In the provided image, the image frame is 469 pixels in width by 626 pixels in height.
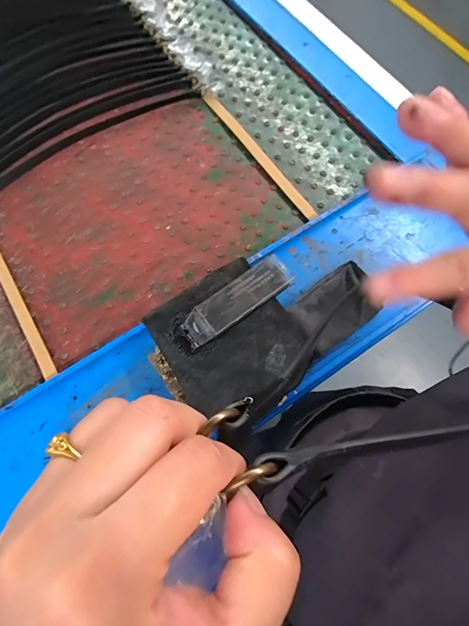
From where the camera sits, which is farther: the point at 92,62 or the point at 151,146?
the point at 92,62

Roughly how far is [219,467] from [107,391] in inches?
16.02

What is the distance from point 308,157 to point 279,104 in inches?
5.42

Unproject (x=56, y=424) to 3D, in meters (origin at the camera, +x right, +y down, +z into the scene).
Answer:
(-0.237, 0.148, 0.454)

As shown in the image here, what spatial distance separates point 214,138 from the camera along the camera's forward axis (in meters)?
0.633

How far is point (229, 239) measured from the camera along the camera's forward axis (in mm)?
561

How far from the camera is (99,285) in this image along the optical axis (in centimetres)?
53.8

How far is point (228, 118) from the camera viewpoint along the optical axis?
0.641m

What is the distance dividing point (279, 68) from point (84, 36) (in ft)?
1.444

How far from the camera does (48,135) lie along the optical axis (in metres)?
0.643

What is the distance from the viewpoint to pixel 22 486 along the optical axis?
43.3 cm

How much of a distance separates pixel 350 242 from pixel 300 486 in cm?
37.2

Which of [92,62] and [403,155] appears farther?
[92,62]

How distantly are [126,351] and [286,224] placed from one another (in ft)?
1.061

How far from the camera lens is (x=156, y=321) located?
423 millimetres

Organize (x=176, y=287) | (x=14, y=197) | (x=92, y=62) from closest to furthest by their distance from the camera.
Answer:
(x=176, y=287) < (x=14, y=197) < (x=92, y=62)

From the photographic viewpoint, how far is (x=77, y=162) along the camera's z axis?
2.039 ft

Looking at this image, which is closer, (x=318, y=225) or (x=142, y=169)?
(x=318, y=225)

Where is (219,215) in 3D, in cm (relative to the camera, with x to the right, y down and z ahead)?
(-2.5, -16.6, 57.7)

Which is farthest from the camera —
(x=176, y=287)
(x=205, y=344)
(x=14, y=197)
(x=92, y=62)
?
(x=92, y=62)

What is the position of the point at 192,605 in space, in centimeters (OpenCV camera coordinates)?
(-1.1, 7.7, 9.0)

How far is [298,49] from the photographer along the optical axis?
699mm

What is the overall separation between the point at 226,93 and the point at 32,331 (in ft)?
1.839
